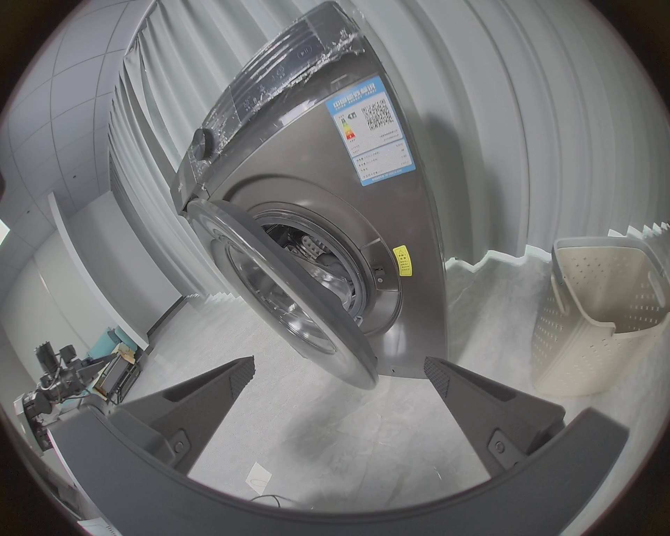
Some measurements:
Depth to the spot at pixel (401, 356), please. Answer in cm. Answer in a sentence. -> The range from the camera to the spot at pixel (401, 356) is 44.4 cm.
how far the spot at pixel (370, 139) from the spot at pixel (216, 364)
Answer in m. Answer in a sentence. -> The real-world distance between the spot at pixel (370, 139) and the spot at pixel (216, 364) is approximately 1.473 m.
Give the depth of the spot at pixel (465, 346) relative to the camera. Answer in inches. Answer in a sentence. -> The spot at pixel (465, 346) has a depth from the camera of 20.3 in.
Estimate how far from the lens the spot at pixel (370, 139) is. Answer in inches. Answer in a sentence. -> The z-distance from the camera to the spot at pixel (370, 139) is 7.0 in.
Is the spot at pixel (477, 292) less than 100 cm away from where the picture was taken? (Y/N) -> Y
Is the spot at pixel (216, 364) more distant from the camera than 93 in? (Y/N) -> N
